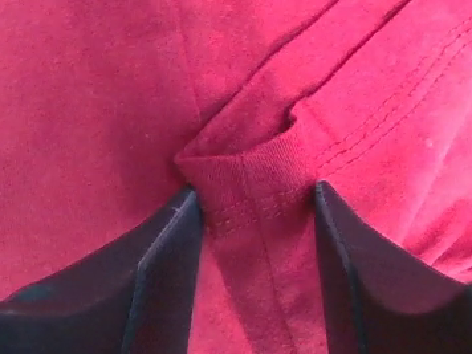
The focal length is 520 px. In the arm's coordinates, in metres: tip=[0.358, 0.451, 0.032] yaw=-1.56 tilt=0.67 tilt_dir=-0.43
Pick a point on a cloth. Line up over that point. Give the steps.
Cloth: at (424, 8)
Going straight down, the gripper lands at: (255, 193)
Gap right in the image: about 0.051 m
Gap up in the image: about 0.050 m
Image right, in the arm's axes = (cos(yaw), sin(yaw)) = (cos(-1.56), sin(-1.56)) = (0.011, -1.000)
Image up, in the arm's axes = (-sin(yaw), cos(yaw)) = (1.000, 0.011)
Move = gap right * image right + gap up * image up = 0.051 * (0.011, -1.000) + 0.050 * (1.000, 0.011) = (0.051, -0.050) m
New position = tip + move = (0.358, 0.451) + (0.051, -0.050) = (0.409, 0.401) m
Distance to move = sqrt(0.051^2 + (-0.050)^2) = 0.071 m
Lined up before moving (within 0.02 m)? 0.071 >= 0.02, so no
